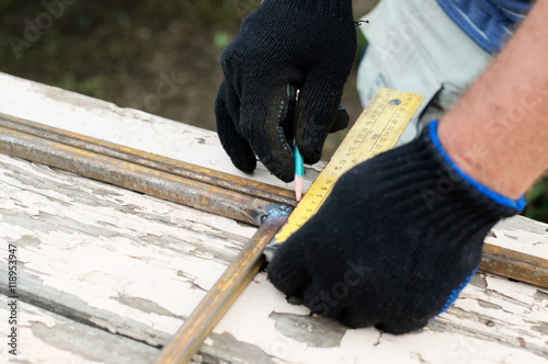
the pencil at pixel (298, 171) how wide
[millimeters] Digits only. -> 6
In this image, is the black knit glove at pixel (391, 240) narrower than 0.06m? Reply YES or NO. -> NO
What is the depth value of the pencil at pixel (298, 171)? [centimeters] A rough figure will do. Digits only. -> 57
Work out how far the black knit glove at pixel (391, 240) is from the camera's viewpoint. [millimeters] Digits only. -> 452
